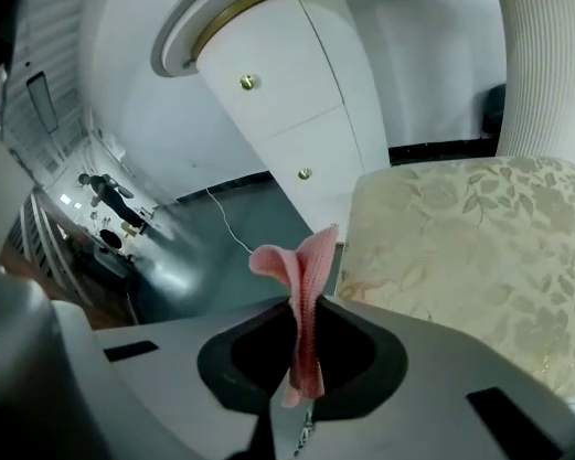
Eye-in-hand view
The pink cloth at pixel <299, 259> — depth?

Close to 0.11 m.

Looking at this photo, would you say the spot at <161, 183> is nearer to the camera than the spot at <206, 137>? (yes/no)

no

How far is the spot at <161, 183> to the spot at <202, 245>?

1.54 m or so.

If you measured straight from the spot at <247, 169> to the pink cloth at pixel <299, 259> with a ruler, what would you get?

About 1.31 m, straight-line.

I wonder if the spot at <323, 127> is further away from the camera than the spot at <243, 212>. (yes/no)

no

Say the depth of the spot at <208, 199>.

Around 1.73 m.

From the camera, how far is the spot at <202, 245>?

Roughly 1.26 m from the viewpoint.

